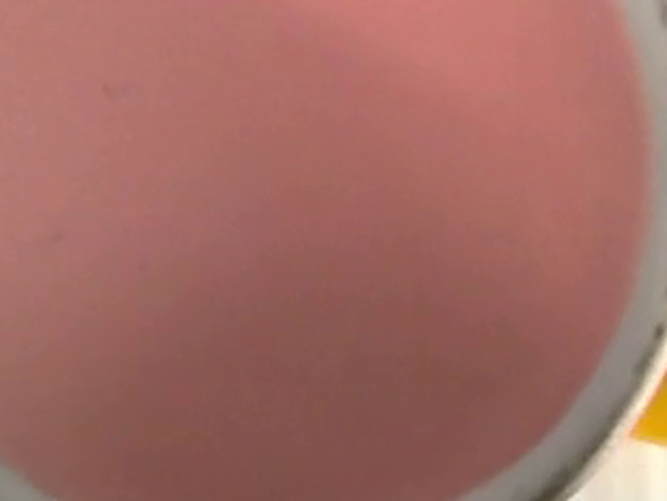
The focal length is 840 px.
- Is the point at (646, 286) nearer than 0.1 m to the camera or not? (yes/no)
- Yes
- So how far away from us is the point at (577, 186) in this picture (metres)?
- 0.066 m
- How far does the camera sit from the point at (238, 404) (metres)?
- 0.062 m
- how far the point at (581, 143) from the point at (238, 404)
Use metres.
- 0.033 m
